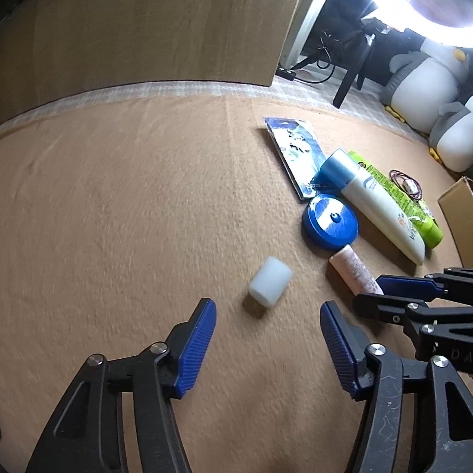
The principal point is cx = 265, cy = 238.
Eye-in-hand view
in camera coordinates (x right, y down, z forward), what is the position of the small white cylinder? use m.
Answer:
(0.001, 0.025, 0.148)
